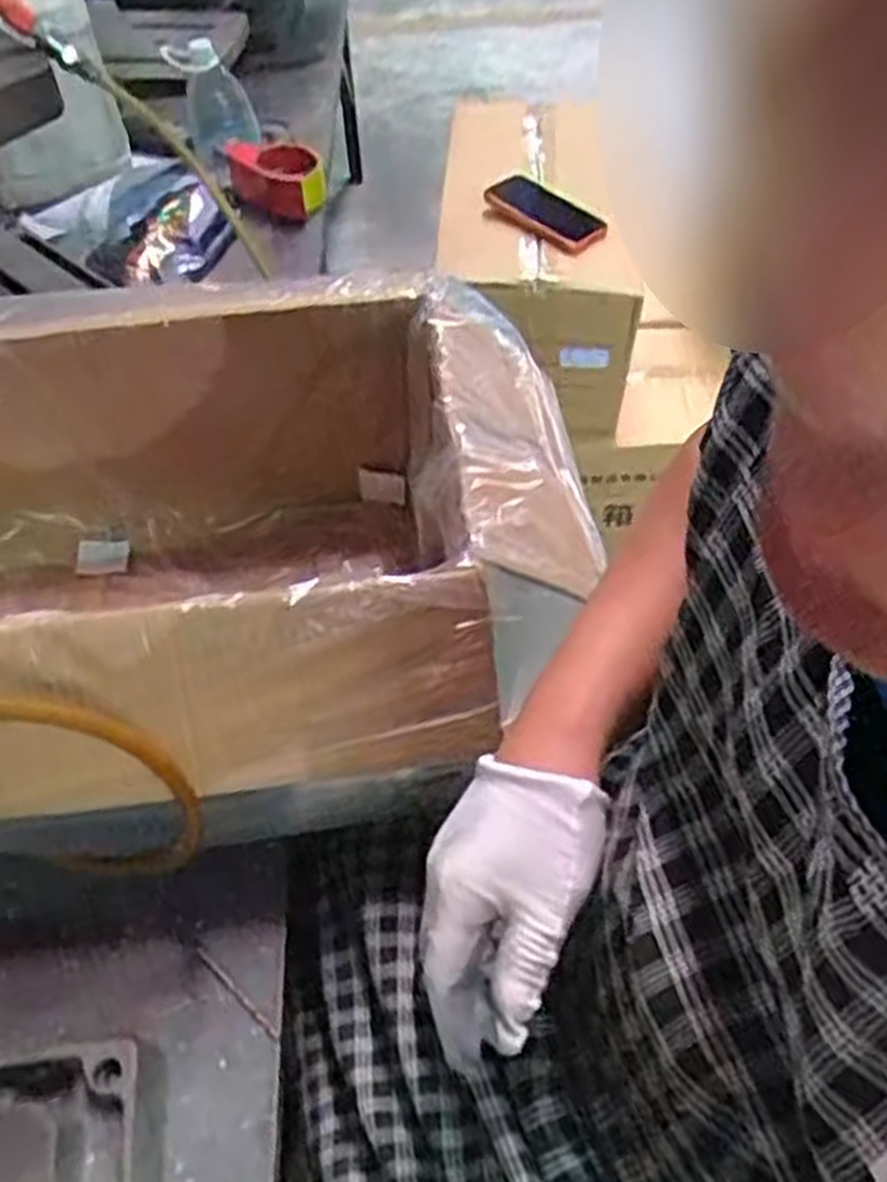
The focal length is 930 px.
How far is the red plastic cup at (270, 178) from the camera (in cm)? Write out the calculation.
Opposite edges: (230, 181), (326, 181)
Real span ≈ 11.9 cm
Apparent span = 326 − 230 = 96 px
Distance = focal length × real span / apparent span = 930 × 11.9 / 96 = 115.3 cm
